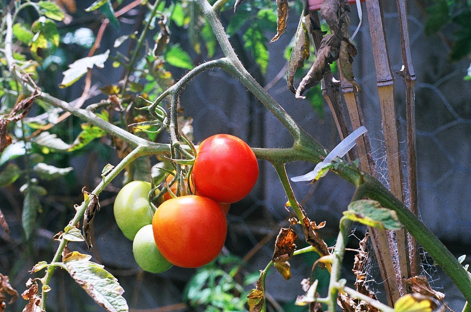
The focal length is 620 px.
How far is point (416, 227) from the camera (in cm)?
47.5
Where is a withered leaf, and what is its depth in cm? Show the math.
Pixel: (297, 54)
Endpoints: (291, 91), (301, 17)
Span in pixels = sqrt((301 - 291)**2 + (91 - 17)**2) = 75 px
Real span ~ 6.1 cm
Distance from the camera = focal length * real span / span in pixels = 620 * 6.1 / 75 = 50.4 cm
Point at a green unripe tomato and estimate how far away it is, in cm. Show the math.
Pixel: (133, 208)
Endpoints: (128, 238), (137, 180)
Span in pixels = sqrt((137 - 128)**2 + (238 - 180)**2) = 59 px
Real span ~ 5.2 cm
Distance from the camera = focal length * real span / span in pixels = 620 * 5.2 / 59 = 54.6 cm
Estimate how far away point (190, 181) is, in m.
0.519
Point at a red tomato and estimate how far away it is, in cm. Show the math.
Pixel: (190, 230)
Endpoints: (152, 228), (226, 232)
Span in pixels = sqrt((226 - 152)**2 + (232 - 228)**2) = 74 px
Real span ~ 6.0 cm
Distance from the camera = focal length * real span / span in pixels = 620 * 6.0 / 74 = 50.3 cm
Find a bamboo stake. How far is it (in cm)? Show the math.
Pixel: (369, 167)
Endpoints: (339, 71), (392, 306)
Span in pixels = sqrt((392 - 339)**2 + (306 - 71)**2) = 241 px
Real span ~ 20.7 cm
Distance from the camera = focal length * real span / span in pixels = 620 * 20.7 / 241 = 53.3 cm
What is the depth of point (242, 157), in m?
0.505
